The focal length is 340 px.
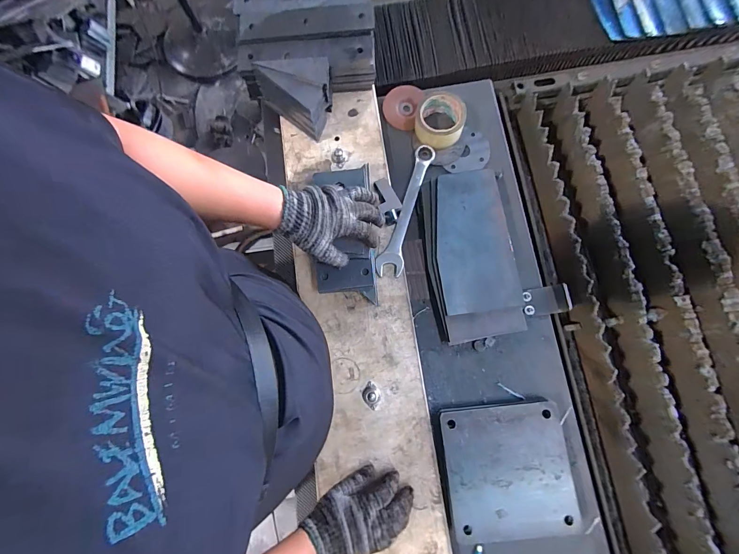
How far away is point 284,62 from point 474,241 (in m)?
0.49

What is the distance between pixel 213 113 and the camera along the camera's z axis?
1680 mm

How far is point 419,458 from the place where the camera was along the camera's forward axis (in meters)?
0.58

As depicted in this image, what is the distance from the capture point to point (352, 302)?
0.64m

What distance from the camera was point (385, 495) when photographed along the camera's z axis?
1.742 ft

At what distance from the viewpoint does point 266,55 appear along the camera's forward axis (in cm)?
65.5

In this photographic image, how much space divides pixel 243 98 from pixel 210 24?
1.227ft

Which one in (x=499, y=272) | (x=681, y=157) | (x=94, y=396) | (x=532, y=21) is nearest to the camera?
(x=94, y=396)

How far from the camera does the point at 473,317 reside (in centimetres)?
60.7

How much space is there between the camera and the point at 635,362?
2.162 feet

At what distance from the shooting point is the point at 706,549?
0.56m

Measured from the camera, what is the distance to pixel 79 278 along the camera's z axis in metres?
0.19

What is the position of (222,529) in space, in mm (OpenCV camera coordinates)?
(-94, 162, 218)

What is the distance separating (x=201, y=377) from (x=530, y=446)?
0.55 m

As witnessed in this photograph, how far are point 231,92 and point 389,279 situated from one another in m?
1.63

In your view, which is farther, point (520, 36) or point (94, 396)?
point (520, 36)

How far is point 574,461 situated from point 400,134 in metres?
0.70

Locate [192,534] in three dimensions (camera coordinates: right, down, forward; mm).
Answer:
(-105, 152, 200)

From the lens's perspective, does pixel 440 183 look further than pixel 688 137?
No

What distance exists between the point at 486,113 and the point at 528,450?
0.66m

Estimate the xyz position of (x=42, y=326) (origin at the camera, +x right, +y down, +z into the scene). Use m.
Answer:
(-0.161, 0.024, 0.167)

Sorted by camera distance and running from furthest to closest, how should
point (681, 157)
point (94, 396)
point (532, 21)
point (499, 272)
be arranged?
point (532, 21) > point (681, 157) > point (499, 272) > point (94, 396)

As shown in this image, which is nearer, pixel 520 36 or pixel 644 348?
pixel 644 348
